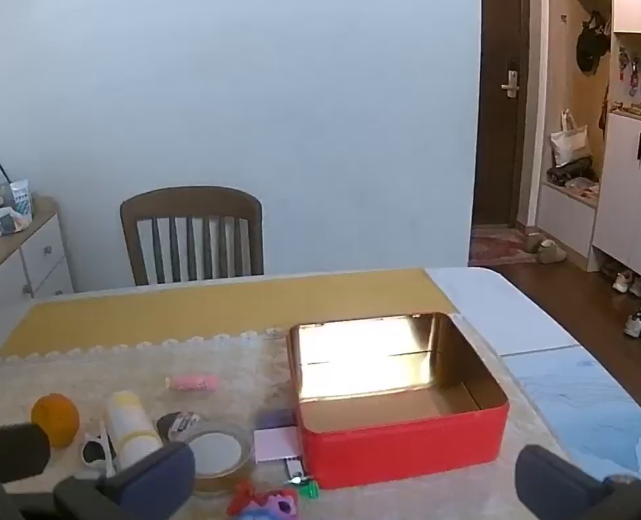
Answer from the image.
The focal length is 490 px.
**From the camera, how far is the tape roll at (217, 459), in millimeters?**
approx. 402 millimeters

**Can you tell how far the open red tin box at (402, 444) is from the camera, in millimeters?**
approx. 377 millimeters

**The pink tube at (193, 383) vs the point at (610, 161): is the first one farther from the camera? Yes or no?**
no

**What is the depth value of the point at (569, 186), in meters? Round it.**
approx. 2.89 meters

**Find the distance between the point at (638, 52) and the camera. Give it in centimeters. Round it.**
approx. 218 centimeters

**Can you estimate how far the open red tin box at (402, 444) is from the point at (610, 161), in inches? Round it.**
approx. 102 inches

